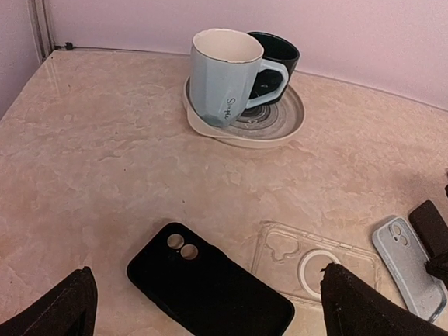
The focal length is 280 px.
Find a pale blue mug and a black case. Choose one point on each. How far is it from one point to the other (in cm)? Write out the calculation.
Pale blue mug: pixel (220, 66), depth: about 27.8 cm
Black case: pixel (206, 292), depth: about 22.6 cm
Offset in the image plane: about 21.7 cm
Depth offset = 27.8 - 22.6 = 5.2 cm
Straight-line distance = sqrt(offset in the image plane^2 + depth offset^2) = sqrt(21.7^2 + 5.2^2) = 22.3 cm
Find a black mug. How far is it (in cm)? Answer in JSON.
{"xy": [279, 50], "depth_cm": 40.2}
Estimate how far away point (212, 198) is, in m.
0.305
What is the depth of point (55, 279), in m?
0.218
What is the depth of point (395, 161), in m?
0.389
